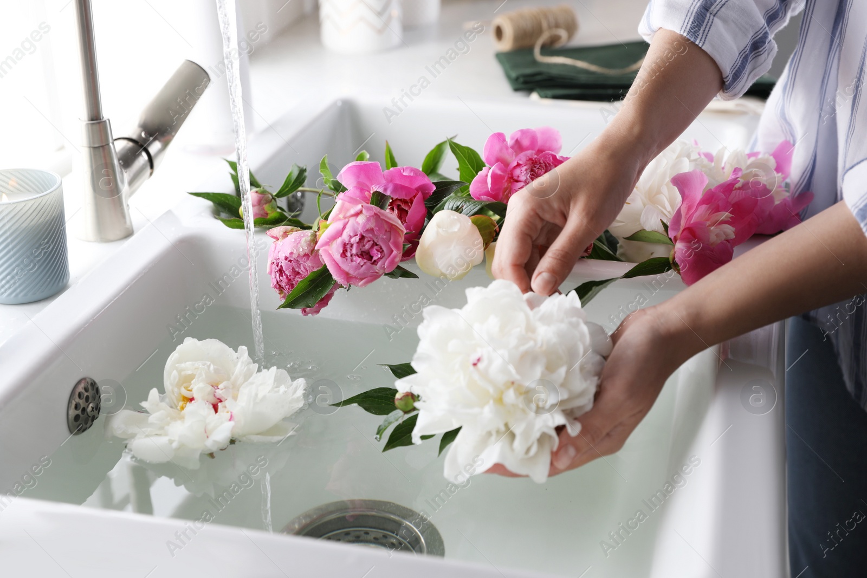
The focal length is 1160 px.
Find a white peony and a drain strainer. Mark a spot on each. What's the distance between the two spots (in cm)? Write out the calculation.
White peony: pixel (505, 377), depth ≈ 67.1 cm
Drain strainer: pixel (369, 526), depth ≈ 85.5 cm
Gap in the image plane ≈ 15.2 cm
Depth gap = 85.5 − 67.1 = 18.4 cm
Distance = √(gap in the image plane² + depth gap²) = √(15.2² + 18.4²) = 23.9 cm
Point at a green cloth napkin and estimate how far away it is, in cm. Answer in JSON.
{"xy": [583, 78], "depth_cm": 145.0}
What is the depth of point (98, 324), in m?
0.879
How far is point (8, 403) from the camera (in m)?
0.788
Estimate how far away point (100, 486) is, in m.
0.837
